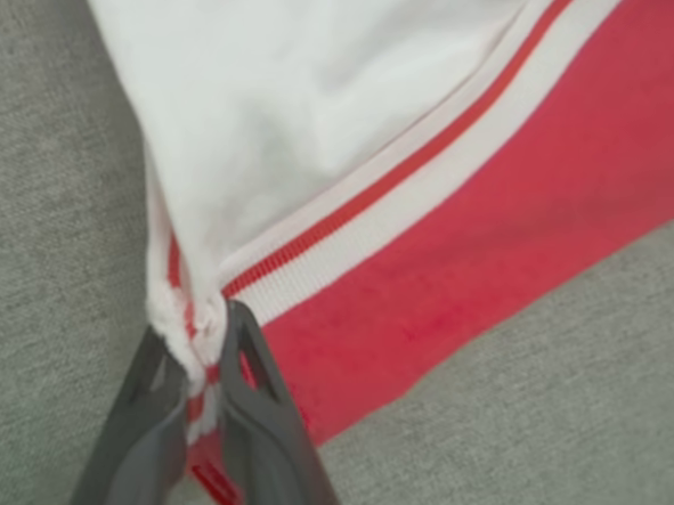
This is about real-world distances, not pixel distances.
How far from the spot at pixel (238, 376) is the spot at pixel (96, 257)? Answer in a sentence.
=> The direct distance between the spot at pixel (96, 257) and the spot at pixel (238, 376) works out to 0.048m.
If I'm looking through this camera, how far away is the spot at pixel (96, 257)? Answer in a sentence.
=> The camera is separated from the spot at pixel (96, 257) by 0.109m.
Given 0.2m, is the spot at pixel (80, 25) nearer the camera than that? True or false?
=> true
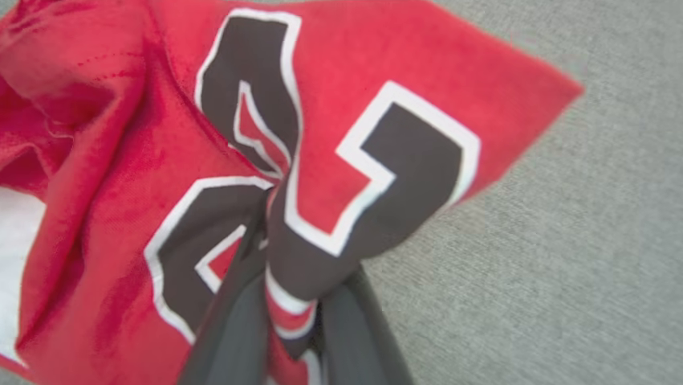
How far from the spot at pixel (478, 324) is the spot at pixel (345, 301)? Answer in a sentence.
=> The direct distance between the spot at pixel (345, 301) and the spot at pixel (478, 324) works out to 0.103m.
If I'm looking through this camera, how far away is the spot at pixel (345, 301)? Answer in a sentence.
=> The camera is separated from the spot at pixel (345, 301) by 0.071m.
Given 0.05m, is the spot at pixel (217, 207) nearer the camera than that? True or false?
=> false
